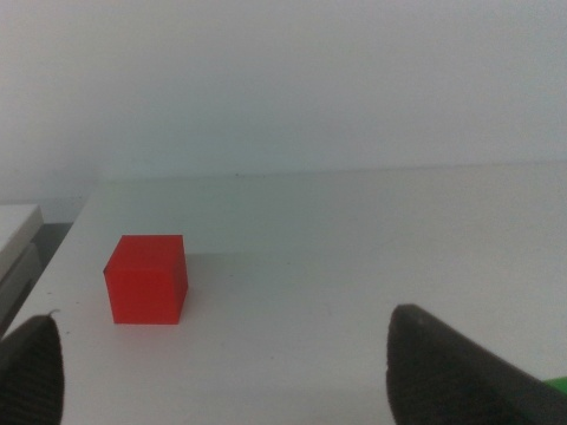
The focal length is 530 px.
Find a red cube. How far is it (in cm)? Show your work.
Pixel: (144, 270)
Edge pixels: (145, 235), (145, 322)
Size in pixels = 322 - 235 = 87 px
Real size ≈ 6.9 cm
Depth = focal length · real size / size in pixels = 530 · 6.9 / 87 = 42.0 cm
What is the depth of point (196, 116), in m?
0.633
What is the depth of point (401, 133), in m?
0.628
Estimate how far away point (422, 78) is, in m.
0.597
